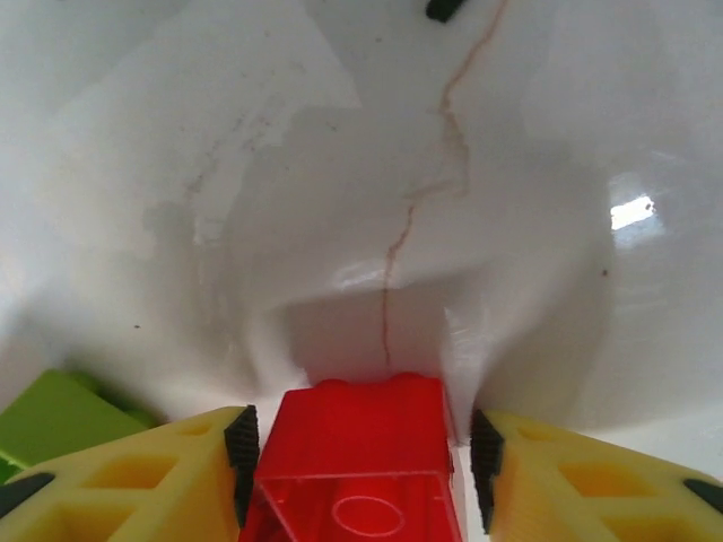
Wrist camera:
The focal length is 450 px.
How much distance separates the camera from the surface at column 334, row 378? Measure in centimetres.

9.2 centimetres

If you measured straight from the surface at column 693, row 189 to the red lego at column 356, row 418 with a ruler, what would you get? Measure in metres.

0.063 metres

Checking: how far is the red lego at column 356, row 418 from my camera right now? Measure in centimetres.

7.9 centimetres

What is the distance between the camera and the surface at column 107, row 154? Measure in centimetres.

7.2 centimetres

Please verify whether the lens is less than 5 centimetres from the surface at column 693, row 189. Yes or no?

no

